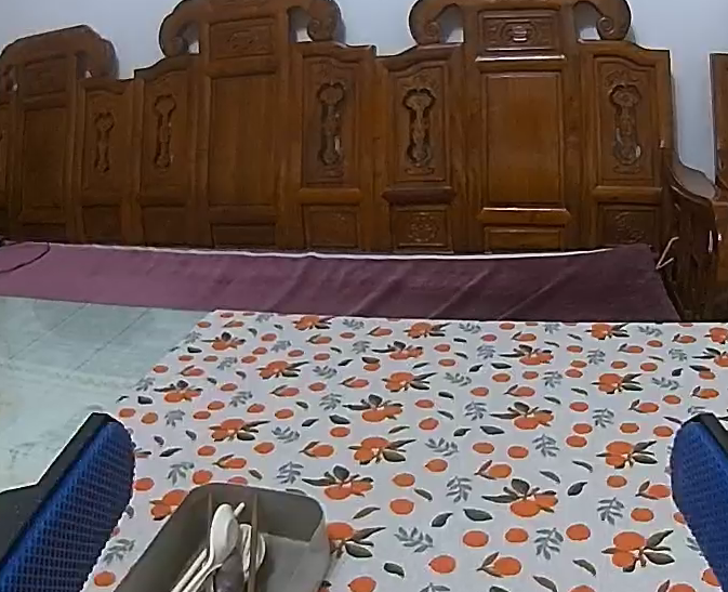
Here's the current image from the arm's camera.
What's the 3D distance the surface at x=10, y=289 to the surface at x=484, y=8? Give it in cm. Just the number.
134.3
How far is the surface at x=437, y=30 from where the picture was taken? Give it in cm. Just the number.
149.8
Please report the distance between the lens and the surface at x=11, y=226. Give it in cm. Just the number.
193.8
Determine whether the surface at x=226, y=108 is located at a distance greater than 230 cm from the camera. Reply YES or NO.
NO
